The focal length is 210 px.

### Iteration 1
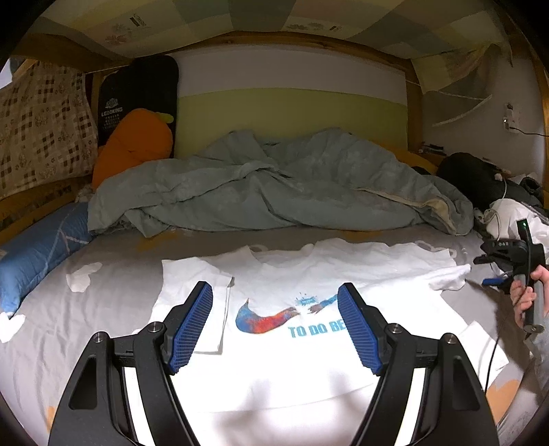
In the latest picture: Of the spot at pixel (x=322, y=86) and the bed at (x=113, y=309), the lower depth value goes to the bed at (x=113, y=309).
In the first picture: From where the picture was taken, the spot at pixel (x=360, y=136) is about 110.2 cm away.

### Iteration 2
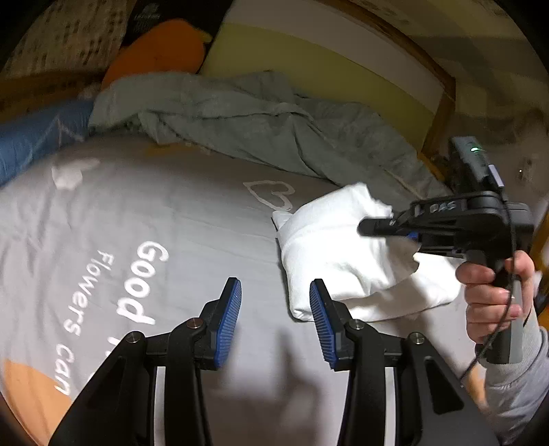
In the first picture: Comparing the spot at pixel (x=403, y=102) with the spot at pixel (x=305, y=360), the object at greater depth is the spot at pixel (x=403, y=102).
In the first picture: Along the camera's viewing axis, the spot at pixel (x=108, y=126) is 79.9 cm out.
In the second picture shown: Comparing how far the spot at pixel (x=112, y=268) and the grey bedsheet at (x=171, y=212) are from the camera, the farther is the grey bedsheet at (x=171, y=212).
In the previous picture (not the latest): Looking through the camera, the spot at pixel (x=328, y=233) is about 58.5 cm away.
